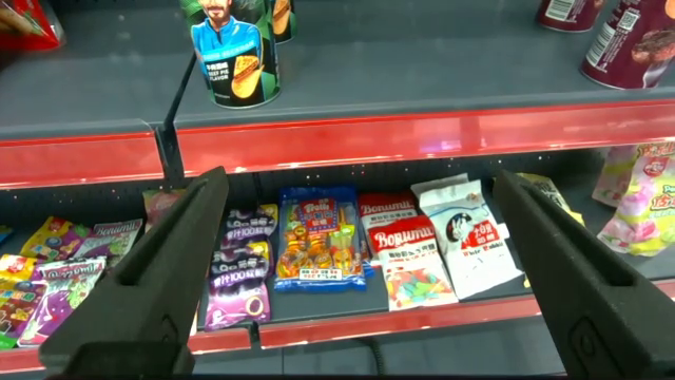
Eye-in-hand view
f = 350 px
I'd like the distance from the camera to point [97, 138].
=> 11.2 inches.
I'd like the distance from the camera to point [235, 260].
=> 26.1 inches.
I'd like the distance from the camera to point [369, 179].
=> 30.6 inches.
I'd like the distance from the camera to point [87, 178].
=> 11.6 inches.
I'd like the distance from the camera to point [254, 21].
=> 10.2 inches.
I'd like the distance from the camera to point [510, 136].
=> 12.1 inches.
